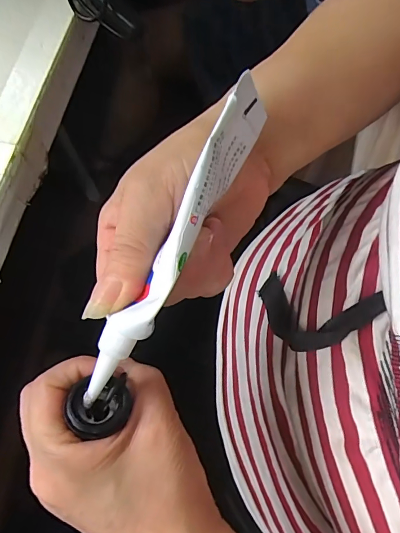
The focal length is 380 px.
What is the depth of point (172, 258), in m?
0.143
